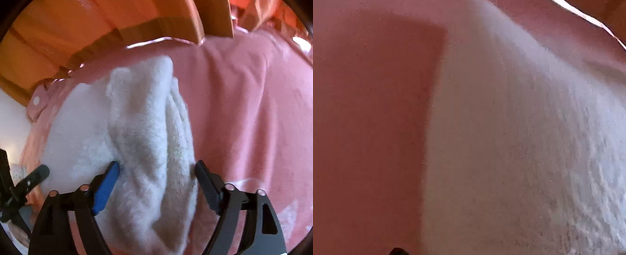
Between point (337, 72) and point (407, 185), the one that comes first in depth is point (407, 185).
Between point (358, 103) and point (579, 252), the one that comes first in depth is point (579, 252).
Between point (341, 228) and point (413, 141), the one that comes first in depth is point (341, 228).
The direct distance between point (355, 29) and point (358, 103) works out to eight centimetres.
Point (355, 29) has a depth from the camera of twenty-two centimetres.
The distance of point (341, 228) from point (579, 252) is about twelve centimetres.
